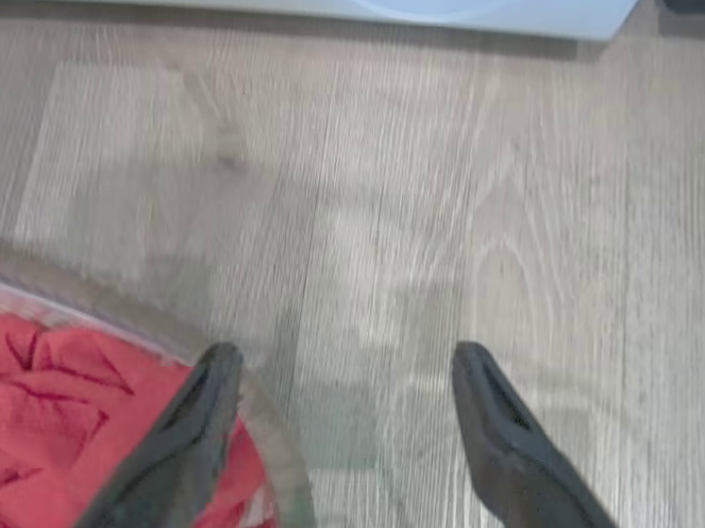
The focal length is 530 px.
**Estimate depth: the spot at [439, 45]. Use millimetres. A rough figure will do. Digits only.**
334

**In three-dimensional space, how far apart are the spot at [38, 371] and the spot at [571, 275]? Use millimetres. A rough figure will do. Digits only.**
274

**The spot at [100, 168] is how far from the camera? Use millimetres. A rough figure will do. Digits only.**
322

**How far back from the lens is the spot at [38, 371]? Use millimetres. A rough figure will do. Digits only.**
212

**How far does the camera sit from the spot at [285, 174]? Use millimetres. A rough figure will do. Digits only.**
318

